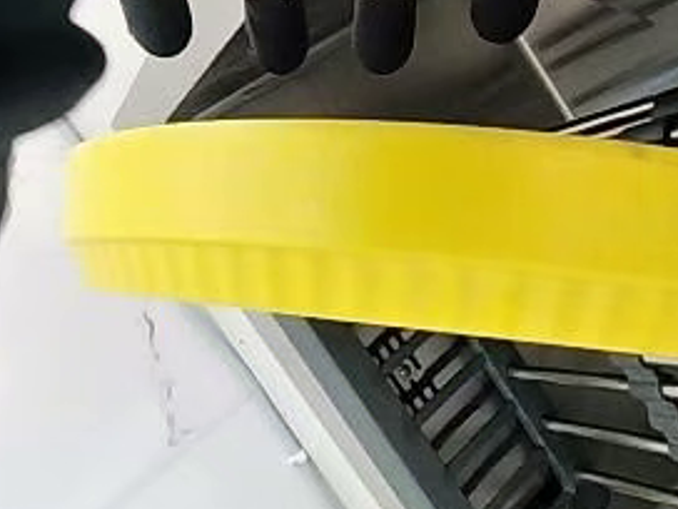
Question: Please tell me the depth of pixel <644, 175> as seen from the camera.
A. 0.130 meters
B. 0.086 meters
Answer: A. 0.130 meters

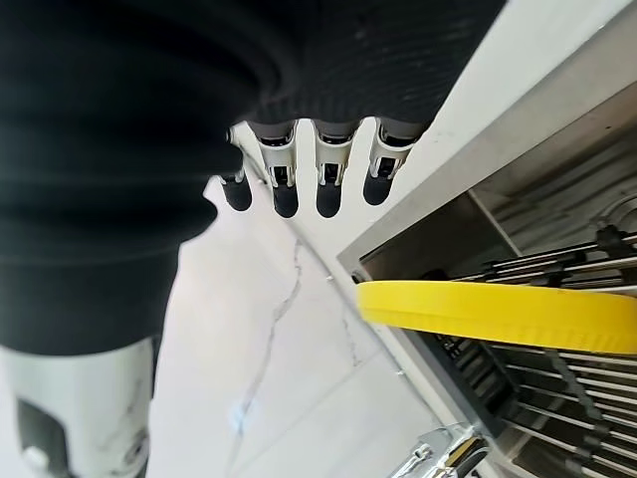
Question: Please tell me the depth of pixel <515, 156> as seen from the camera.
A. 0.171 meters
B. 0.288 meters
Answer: A. 0.171 meters

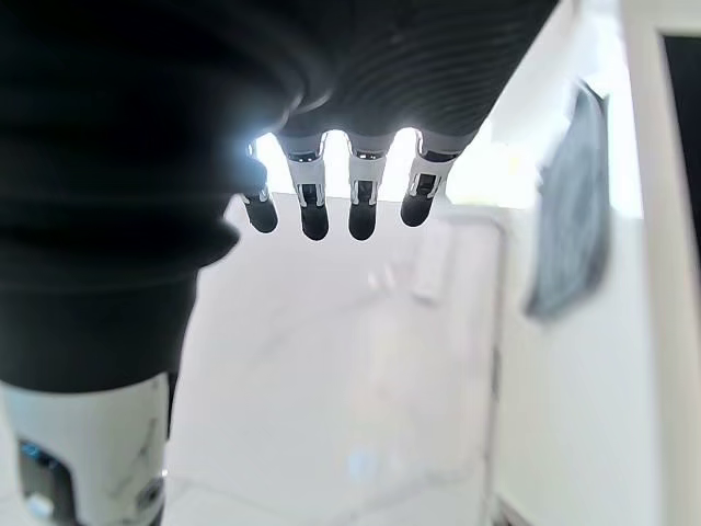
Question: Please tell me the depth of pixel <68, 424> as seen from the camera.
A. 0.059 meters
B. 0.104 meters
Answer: A. 0.059 meters

